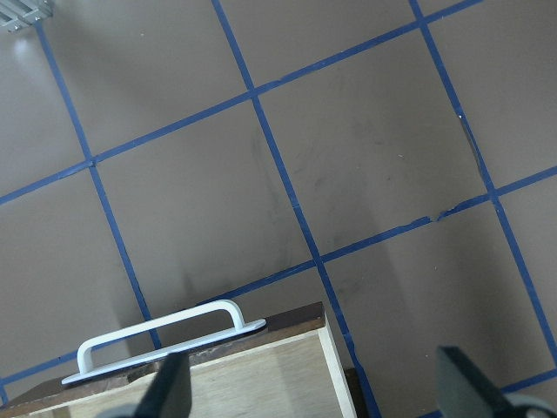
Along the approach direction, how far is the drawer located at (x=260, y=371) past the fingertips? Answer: 24.3 centimetres.
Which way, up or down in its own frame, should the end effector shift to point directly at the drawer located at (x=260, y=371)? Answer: Down.
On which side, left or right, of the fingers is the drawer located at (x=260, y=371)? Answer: Left.
